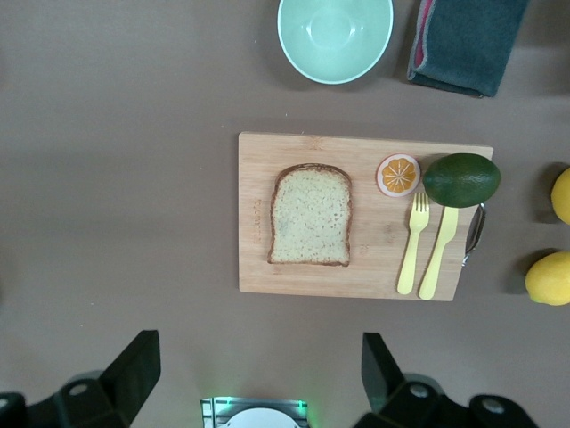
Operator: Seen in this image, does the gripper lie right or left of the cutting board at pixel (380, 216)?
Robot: Left
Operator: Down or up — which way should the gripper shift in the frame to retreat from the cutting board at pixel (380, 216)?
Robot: Down
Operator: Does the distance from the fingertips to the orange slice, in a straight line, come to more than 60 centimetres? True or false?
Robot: False
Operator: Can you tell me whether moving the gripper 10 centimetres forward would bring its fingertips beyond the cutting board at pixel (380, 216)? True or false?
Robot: False
